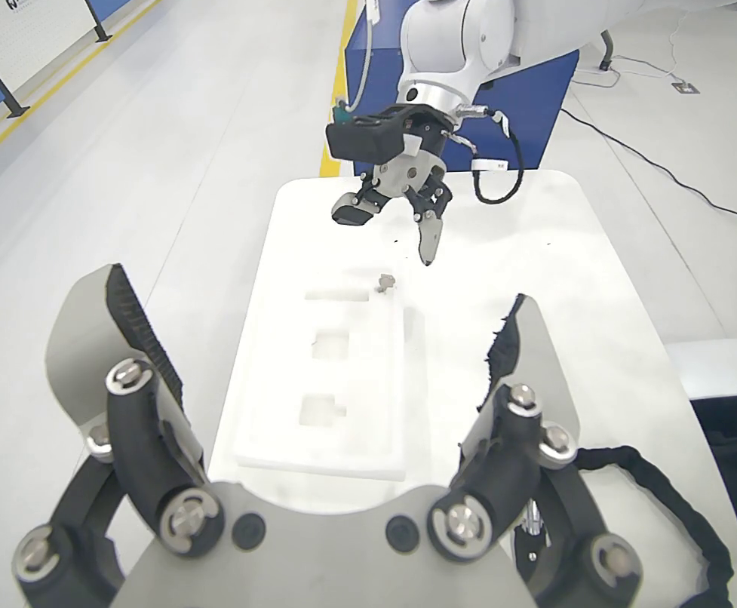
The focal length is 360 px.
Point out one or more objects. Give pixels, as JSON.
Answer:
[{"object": "blue cabinet", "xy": [376, 72]}]

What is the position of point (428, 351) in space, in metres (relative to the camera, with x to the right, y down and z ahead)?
(0.083, 0.066, 0.525)

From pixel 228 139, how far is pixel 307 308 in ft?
5.933

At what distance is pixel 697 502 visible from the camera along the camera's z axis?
16.15 inches

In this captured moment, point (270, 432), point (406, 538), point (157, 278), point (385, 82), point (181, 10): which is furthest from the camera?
point (181, 10)

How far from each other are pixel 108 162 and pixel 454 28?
88.47 inches

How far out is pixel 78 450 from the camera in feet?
3.250

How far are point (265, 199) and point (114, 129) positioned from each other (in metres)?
1.396

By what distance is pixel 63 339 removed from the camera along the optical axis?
79mm

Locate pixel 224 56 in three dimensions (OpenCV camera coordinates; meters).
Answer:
(-1.113, -1.929, 2.545)

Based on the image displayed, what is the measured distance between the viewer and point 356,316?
0.524 meters

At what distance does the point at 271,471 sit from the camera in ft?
1.395

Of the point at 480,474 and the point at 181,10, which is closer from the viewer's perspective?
the point at 480,474

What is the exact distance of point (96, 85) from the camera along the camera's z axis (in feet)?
8.032

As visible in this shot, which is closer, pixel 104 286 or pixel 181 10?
pixel 104 286

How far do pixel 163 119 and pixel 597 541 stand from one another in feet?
8.855

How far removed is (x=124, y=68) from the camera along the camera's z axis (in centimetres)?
260.3

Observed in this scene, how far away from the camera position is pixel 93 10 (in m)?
2.934
